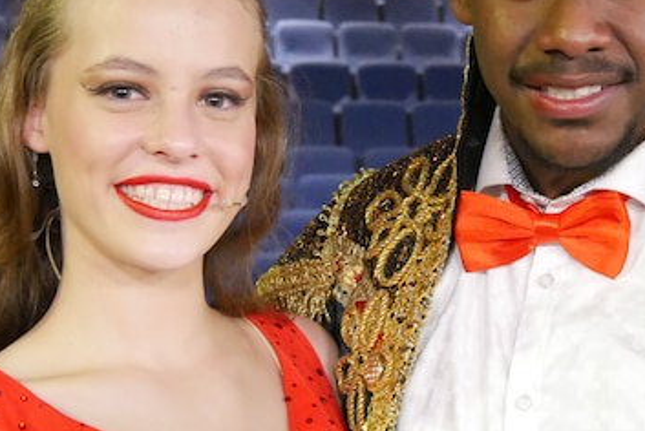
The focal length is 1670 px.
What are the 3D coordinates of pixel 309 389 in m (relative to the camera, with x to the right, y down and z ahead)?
(-0.01, 0.20, 1.91)

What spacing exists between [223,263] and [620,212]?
523 mm

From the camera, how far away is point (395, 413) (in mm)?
1782

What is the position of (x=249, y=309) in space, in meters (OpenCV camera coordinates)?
(-0.09, 0.11, 1.99)

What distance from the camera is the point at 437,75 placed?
769 centimetres

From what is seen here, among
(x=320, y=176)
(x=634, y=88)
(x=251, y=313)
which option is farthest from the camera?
(x=320, y=176)

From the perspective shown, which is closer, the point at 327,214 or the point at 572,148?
the point at 572,148

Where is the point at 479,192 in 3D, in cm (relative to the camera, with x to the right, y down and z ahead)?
(17, -3, 185)

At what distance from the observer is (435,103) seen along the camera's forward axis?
7.21m

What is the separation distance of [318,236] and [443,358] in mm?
328

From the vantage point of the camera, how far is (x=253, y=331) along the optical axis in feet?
6.45

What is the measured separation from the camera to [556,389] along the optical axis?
166 cm

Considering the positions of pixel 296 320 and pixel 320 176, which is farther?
pixel 320 176

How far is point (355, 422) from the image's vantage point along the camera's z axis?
1.86 m

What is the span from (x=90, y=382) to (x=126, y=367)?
52 millimetres

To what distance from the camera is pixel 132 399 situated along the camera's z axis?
5.83 ft

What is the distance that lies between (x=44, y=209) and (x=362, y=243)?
37cm

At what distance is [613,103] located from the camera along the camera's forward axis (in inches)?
66.4

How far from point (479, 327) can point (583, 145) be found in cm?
23

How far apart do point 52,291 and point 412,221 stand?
0.41 m

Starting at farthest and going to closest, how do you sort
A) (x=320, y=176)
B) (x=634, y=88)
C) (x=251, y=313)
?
(x=320, y=176) > (x=251, y=313) > (x=634, y=88)

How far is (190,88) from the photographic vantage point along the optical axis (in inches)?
68.0

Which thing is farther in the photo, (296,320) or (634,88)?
(296,320)
